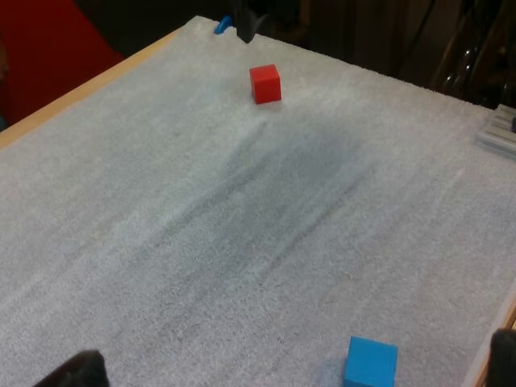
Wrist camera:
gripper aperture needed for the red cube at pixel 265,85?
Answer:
0.037 meters
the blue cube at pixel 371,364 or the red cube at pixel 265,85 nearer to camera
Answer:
the blue cube
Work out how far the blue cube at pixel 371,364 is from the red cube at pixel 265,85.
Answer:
0.386 meters
